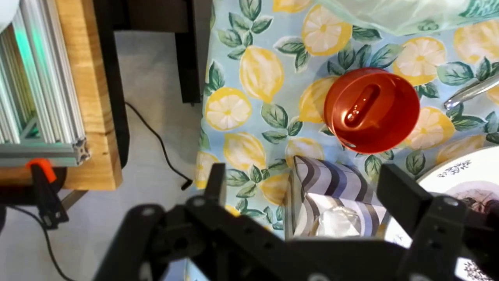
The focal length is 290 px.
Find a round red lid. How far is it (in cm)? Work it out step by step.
Location: (394, 113)
Edges: (329, 90), (411, 131)
Apparent size = sqrt((411 - 329)^2 + (131 - 90)^2) = 92 px
True size ≈ 12.9 cm
Distance from the camera = focal length * true size / apparent size = 290 * 12.9 / 92 = 40.7 cm
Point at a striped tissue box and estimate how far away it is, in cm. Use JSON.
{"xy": [331, 179], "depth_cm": 42.4}
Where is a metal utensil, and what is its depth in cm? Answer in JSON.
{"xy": [473, 91], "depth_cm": 44.4}
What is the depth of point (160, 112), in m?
1.27
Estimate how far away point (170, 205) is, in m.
1.43
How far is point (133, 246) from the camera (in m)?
0.09
